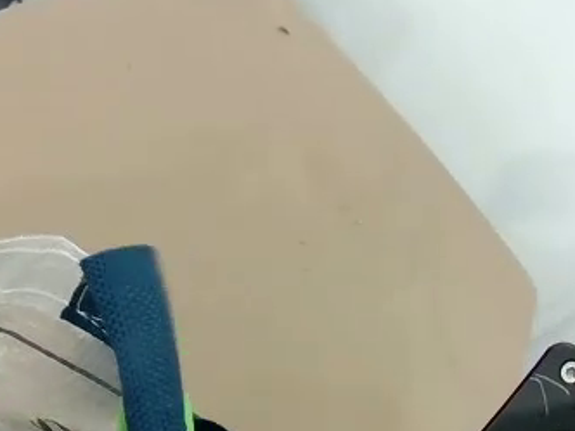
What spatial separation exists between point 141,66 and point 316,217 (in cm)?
20.4

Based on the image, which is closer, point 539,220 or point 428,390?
point 428,390

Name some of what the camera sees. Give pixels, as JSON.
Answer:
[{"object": "navy handle strap", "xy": [139, 345]}]

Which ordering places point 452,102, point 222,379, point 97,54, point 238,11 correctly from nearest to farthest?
1. point 222,379
2. point 97,54
3. point 238,11
4. point 452,102

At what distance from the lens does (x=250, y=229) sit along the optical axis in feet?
1.644

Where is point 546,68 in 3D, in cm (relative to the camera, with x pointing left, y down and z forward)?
(-49.8, -28.7, 111.7)

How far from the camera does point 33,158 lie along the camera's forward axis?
1.328 feet

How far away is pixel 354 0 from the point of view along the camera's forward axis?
4.127 ft

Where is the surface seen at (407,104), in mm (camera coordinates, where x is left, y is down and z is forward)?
(-257, -236, 1303)

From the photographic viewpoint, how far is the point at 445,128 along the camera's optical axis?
4.199 ft

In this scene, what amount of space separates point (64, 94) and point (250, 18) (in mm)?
292

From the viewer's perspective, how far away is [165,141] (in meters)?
0.492

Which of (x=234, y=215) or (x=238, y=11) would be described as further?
(x=238, y=11)

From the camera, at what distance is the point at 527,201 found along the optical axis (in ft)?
4.116

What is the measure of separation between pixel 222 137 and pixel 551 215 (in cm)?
93.0

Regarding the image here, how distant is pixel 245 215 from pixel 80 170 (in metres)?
0.142

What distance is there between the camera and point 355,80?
0.755 metres

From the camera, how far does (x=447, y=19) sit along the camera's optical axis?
1177 mm
